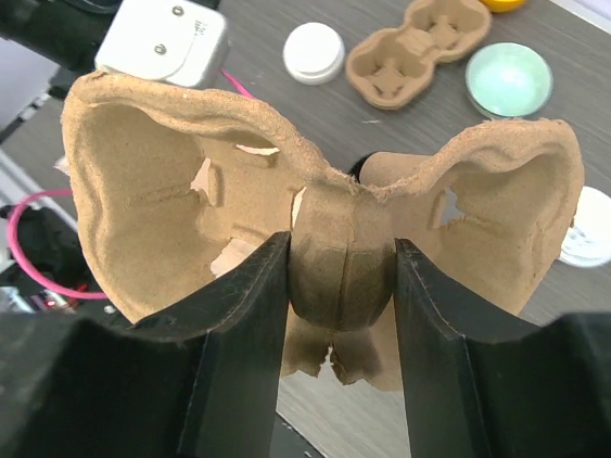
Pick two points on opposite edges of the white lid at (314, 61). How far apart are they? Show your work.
Actual size ≈ 9.0 cm
Edge pixels: (314, 23), (314, 84)
Apparent size = 84 - 23 = 61 px
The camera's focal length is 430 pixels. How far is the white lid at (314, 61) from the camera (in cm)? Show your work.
Depth = focal length × actual size / apparent size = 430 × 9.0 / 61 = 63.4 cm
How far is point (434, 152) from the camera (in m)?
0.592
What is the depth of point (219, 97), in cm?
11.3
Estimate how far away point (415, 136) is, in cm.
60.0
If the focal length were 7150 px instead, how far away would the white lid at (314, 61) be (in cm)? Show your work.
Depth = focal length × actual size / apparent size = 7150 × 9.0 / 61 = 1054.9 cm
